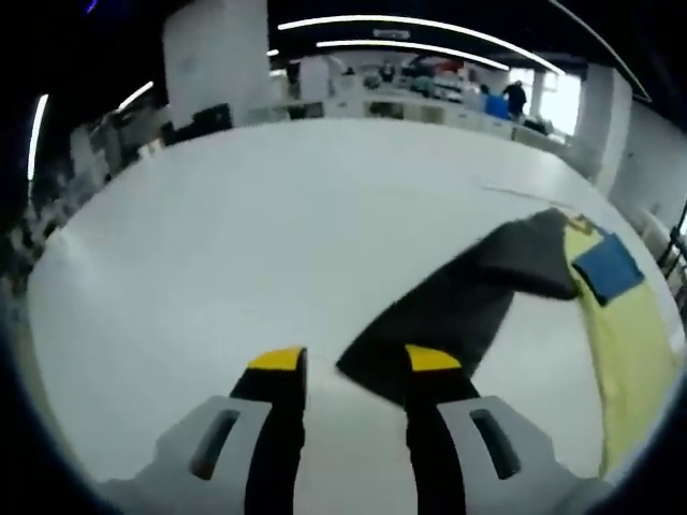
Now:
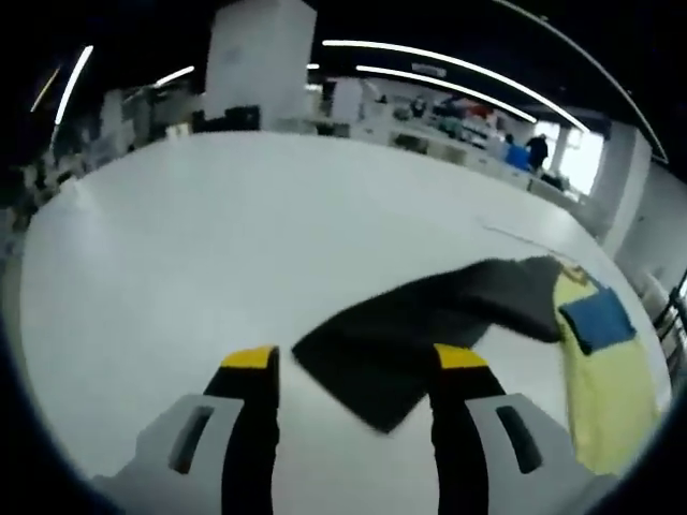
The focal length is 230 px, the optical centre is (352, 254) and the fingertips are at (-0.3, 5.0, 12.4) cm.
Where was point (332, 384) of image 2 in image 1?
[376, 386]
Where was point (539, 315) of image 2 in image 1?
[555, 274]
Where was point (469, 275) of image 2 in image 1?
[485, 244]
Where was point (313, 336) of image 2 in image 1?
[356, 344]
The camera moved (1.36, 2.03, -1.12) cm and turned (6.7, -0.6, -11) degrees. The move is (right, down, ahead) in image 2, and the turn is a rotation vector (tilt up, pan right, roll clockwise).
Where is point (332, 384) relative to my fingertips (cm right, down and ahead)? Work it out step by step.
Same point in image 1: (376, 386)
Lens distortion: too large to triangulate
Depth by eye ≈ 13.5 cm
Right of the camera ≈ -1.3 cm
Down from the camera ≈ 8.7 cm
From the fingertips = (right, down, depth) − fingertips = (-1.3, 8.7, 13.5) − (-0.3, 5.0, 12.4) = (-1.0, 3.7, 1.1) cm
Between the fingers? no
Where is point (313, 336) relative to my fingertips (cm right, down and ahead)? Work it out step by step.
Same point in image 1: (356, 344)
Lens distortion: small
Without the rotation = (356, 344) rotated by (-6.7, 0.6, 11) degrees = (338, 376)
Parallax in y = 376 − 336 = 40 px
Pixels from centre = 376 − 254 = 122 px
Depth = (focal length × move down − pixels from centre × move ahead) ÷ parallax = (230 × 2.03 − 122 × (-1.12)) ÷ 40 = (466.9 − (-136.64)) ÷ 40 = 603.54 ÷ 40 = 15.1 cm
Right of the camera ≈ -2.7 cm
Down from the camera ≈ 5.7 cm
From the fingertips = (right, down, depth) − fingertips = (-2.7, 5.7, 15.1) − (-0.3, 5.0, 12.4) = (-2.4, 0.7, 2.7) cm
Between the fingers? no
